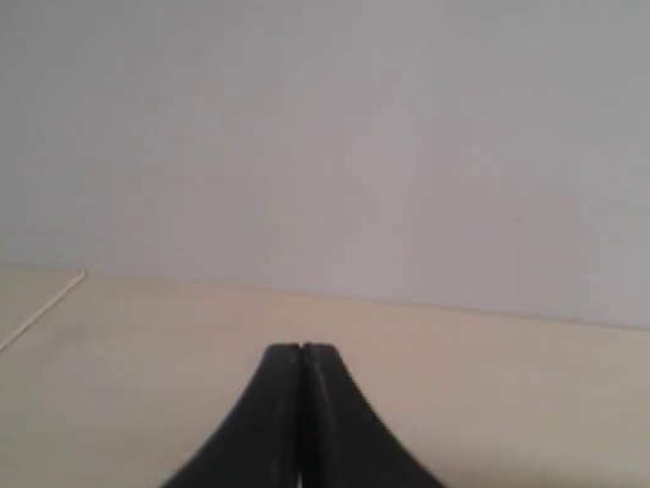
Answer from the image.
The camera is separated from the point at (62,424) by 50.0 centimetres.
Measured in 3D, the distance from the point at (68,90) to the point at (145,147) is 10.0 centimetres.
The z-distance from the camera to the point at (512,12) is 59.1 centimetres.
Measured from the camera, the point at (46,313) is 66.3 centimetres away.
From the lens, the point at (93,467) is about 46.0 centimetres away.
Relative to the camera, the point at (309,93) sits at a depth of 63.9 centimetres.
